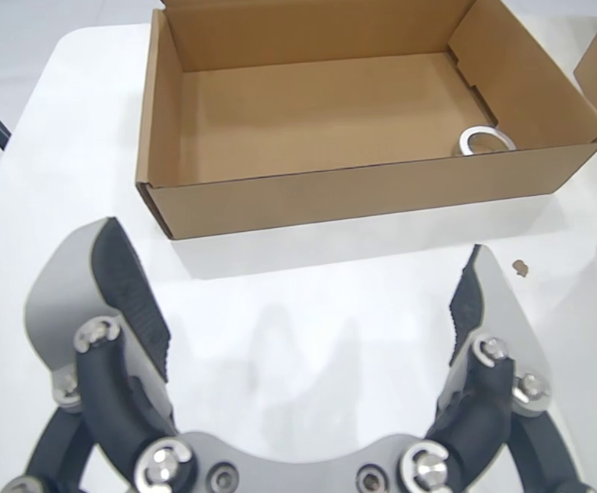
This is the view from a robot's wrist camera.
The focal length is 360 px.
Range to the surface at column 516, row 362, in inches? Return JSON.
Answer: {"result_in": 3.3}
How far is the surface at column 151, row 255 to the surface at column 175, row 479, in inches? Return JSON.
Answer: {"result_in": 8.8}
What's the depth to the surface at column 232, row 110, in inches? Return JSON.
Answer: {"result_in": 13.3}
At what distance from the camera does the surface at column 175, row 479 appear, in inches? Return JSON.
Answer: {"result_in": 2.3}
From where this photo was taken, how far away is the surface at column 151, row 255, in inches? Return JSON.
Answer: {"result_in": 10.2}
